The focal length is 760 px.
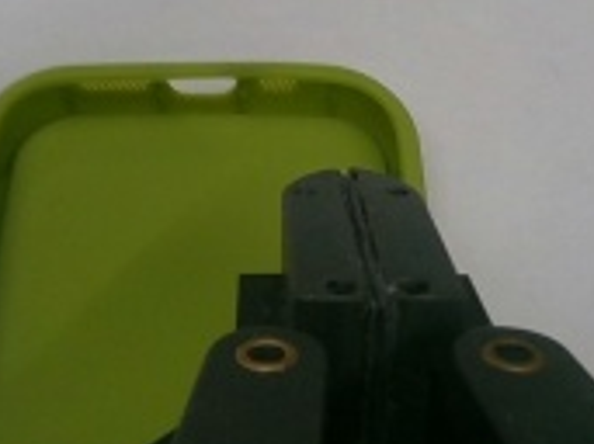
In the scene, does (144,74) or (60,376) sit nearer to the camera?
(60,376)

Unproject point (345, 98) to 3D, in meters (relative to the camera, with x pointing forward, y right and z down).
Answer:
(0.132, 0.008, -0.022)

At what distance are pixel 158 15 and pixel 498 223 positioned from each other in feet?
0.260

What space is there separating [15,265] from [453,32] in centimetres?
9.7

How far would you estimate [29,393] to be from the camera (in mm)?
114

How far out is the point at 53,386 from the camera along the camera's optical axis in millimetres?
115

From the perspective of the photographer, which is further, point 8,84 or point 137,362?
point 8,84

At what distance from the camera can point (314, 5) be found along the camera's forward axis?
15.7 cm

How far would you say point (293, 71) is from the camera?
13.0 cm

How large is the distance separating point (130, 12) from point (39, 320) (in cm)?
6.8

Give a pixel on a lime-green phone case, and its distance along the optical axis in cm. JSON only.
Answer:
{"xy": [123, 279], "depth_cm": 12.2}

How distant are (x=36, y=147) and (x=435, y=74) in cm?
7.8

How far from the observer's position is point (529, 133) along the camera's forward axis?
0.476 feet

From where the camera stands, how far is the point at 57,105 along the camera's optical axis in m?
0.137

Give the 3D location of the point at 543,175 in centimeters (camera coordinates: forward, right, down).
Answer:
(14.1, 4.5, -0.9)

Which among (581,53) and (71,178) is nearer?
(71,178)

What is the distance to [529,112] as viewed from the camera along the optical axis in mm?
147

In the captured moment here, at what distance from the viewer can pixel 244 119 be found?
0.447 ft
